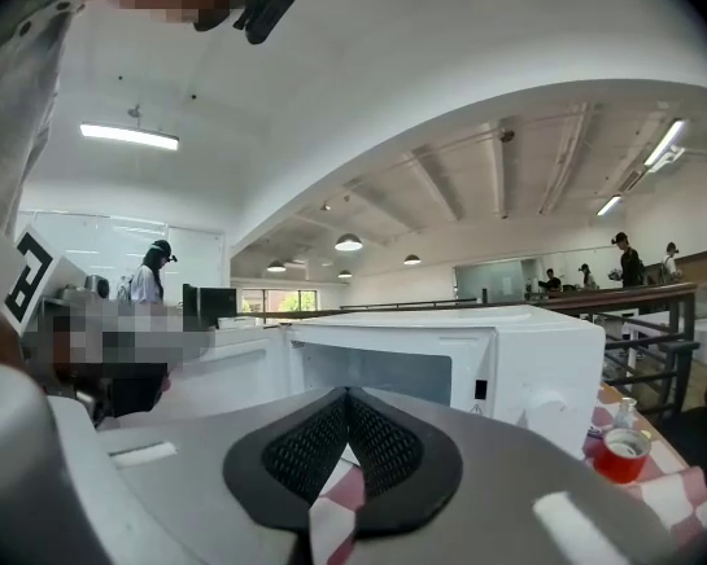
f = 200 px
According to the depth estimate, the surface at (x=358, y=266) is 21.8 feet from the camera.
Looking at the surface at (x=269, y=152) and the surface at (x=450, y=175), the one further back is the surface at (x=450, y=175).
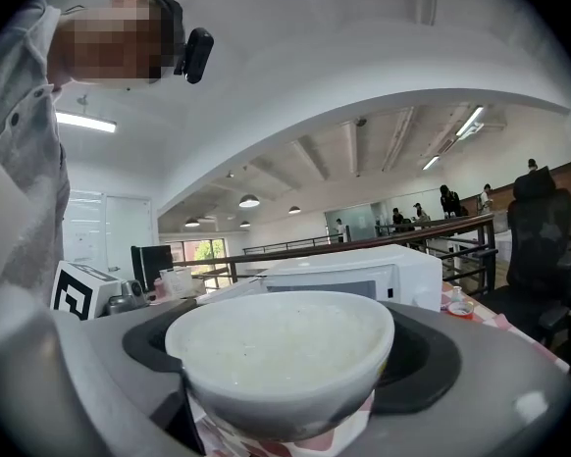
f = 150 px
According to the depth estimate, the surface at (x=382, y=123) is 9.9 feet from the camera.
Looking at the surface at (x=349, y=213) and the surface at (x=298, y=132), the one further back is the surface at (x=349, y=213).
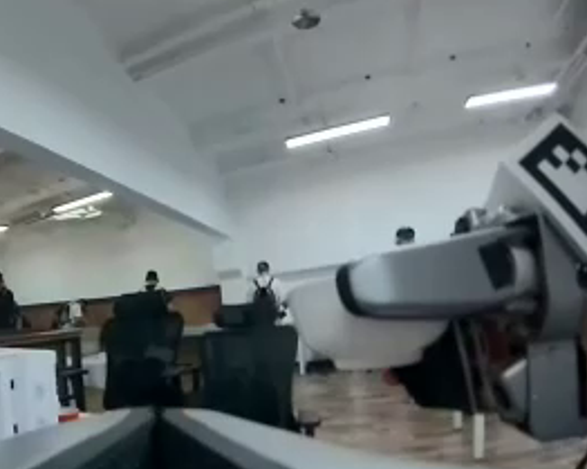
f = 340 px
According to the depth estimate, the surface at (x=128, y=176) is 8.6 feet from the camera.
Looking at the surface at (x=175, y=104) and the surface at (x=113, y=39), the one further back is the surface at (x=175, y=104).
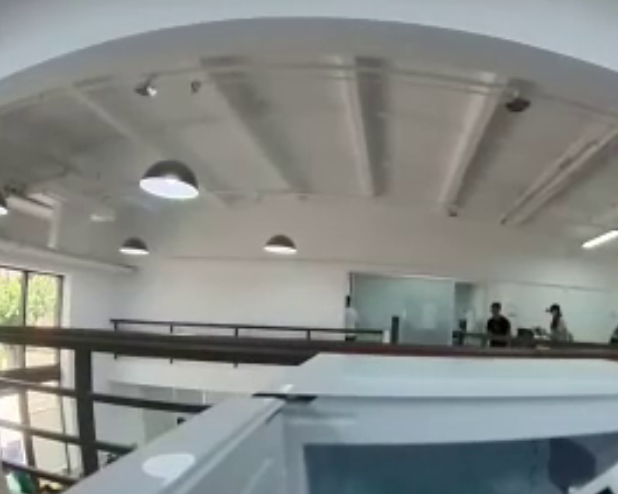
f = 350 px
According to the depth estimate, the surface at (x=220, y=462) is 0.4 feet from the camera.
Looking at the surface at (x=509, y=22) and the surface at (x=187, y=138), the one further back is the surface at (x=187, y=138).
